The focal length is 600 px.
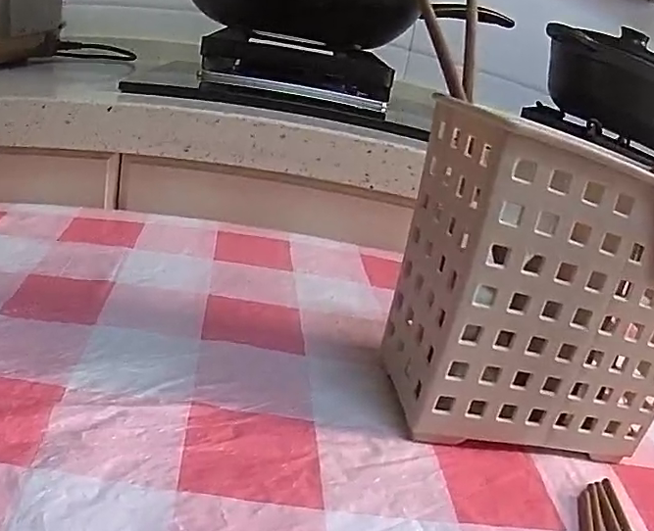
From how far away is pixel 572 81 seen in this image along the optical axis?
2.455 feet

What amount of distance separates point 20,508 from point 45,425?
4.7 cm

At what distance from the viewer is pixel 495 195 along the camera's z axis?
224 mm

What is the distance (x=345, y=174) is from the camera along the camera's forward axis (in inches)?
18.21

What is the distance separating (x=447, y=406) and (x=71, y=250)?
10.42 inches

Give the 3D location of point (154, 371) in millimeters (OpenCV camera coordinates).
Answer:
(-80, 49, 271)

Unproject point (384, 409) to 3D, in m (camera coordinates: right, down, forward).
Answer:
(0.029, 0.068, 0.288)

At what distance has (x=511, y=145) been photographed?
8.53 inches

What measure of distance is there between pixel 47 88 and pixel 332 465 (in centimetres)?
42.0

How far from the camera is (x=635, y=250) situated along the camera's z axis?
0.245 meters

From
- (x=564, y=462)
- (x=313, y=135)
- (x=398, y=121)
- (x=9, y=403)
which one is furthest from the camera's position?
(x=398, y=121)

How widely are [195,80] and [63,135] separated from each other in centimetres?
20.7

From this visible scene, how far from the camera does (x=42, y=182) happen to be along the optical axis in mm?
451

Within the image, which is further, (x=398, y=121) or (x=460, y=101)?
(x=398, y=121)

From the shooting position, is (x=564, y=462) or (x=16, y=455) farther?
(x=564, y=462)

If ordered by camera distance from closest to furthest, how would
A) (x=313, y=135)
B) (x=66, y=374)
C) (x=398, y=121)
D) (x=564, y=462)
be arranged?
(x=66, y=374) → (x=564, y=462) → (x=313, y=135) → (x=398, y=121)

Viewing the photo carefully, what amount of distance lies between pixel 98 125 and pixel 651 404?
406 millimetres

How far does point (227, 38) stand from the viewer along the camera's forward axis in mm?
628

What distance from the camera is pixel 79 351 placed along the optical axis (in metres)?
0.273

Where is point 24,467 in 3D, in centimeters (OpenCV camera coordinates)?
(-11.0, 7.1, 19.2)

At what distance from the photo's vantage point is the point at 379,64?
66.6 cm

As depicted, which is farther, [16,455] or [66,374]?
[66,374]

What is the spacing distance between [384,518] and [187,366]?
12.1 cm
